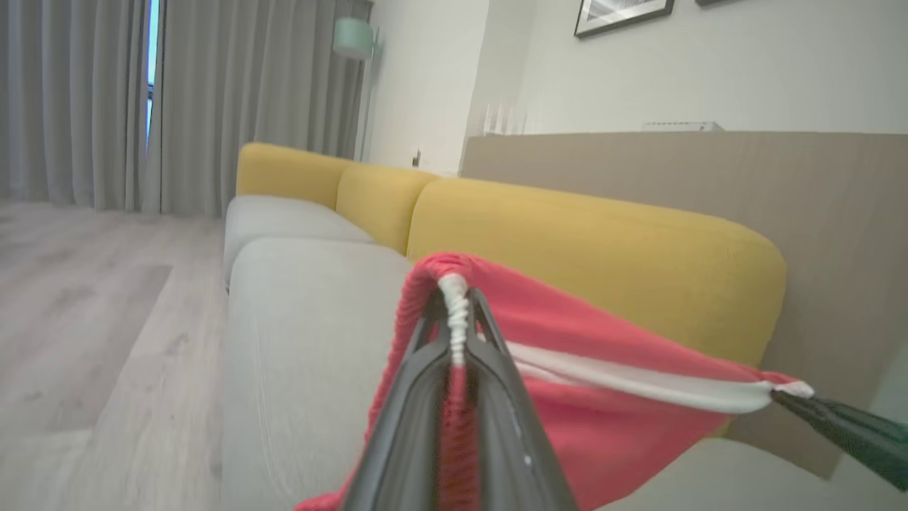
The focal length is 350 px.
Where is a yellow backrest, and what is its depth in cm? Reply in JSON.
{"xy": [676, 268], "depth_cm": 57.9}
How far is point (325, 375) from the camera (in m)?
0.464
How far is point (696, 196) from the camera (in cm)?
82.7
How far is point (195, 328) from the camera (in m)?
1.139
